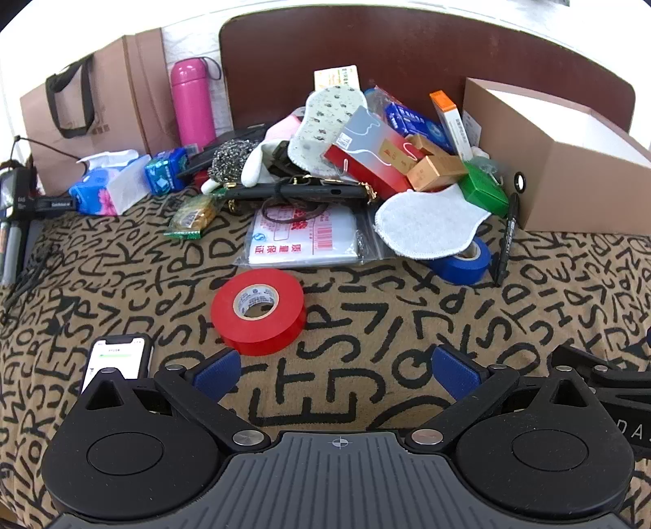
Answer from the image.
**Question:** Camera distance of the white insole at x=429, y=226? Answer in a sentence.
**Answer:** The white insole at x=429, y=226 appears at a camera distance of 0.247 meters.

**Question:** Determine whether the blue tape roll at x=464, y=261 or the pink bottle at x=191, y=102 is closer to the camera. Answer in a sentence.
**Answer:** Of the blue tape roll at x=464, y=261 and the pink bottle at x=191, y=102, the lower depth value goes to the blue tape roll.

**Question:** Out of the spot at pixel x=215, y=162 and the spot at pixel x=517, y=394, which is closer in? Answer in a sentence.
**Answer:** Looking at the spot at pixel x=215, y=162 and the spot at pixel x=517, y=394, what sits nearer the lens is the spot at pixel x=517, y=394.

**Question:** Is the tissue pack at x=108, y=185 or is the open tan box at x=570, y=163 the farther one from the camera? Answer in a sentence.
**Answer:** Comparing the open tan box at x=570, y=163 and the tissue pack at x=108, y=185, the more distant object is the tissue pack.

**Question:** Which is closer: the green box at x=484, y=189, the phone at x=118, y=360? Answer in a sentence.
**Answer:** When the green box at x=484, y=189 and the phone at x=118, y=360 are compared by distance to the camera, the closer is the phone.

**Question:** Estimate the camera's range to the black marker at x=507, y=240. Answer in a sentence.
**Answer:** The camera sees the black marker at x=507, y=240 at a depth of 0.265 meters.

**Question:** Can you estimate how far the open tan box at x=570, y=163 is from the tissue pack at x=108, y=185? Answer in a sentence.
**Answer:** A string stretched from the tissue pack at x=108, y=185 to the open tan box at x=570, y=163 would measure 0.564 meters.

